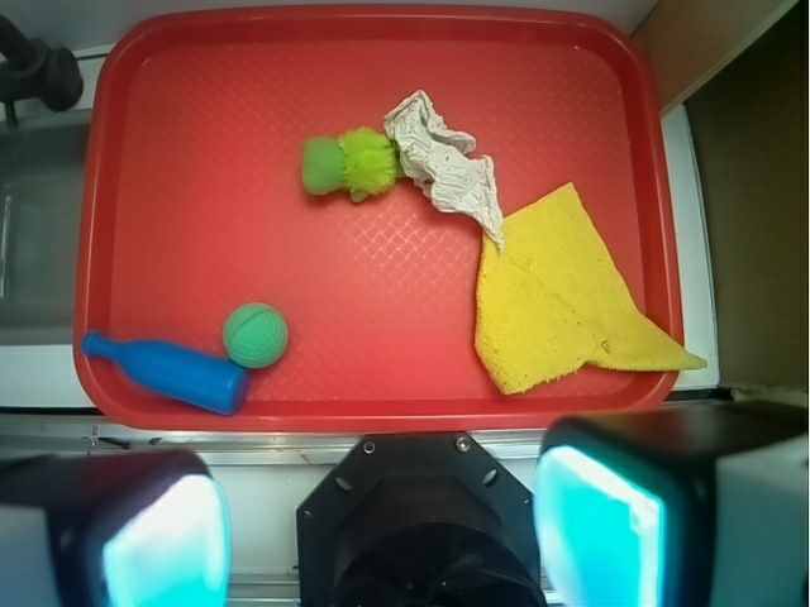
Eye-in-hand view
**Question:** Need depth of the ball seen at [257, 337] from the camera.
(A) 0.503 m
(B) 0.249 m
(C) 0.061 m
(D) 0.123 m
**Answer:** (B)

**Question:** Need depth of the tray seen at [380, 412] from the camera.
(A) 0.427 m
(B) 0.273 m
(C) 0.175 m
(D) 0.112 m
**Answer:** (B)

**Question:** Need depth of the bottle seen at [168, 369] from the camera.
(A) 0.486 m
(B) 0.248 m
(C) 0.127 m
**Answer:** (B)

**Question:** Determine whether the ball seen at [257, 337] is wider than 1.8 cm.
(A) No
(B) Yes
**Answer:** (B)

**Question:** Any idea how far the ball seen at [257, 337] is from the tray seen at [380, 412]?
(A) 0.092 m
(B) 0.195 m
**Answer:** (A)

